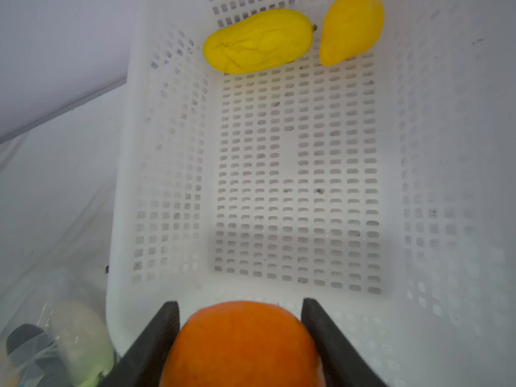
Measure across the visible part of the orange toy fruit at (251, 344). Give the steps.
True size ≈ 4.8 cm
Endpoints: (173, 344), (314, 344)
Size in pixels = 314 − 173 = 141 px
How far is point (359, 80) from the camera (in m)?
0.229
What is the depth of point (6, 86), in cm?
36.4
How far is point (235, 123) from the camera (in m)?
0.271
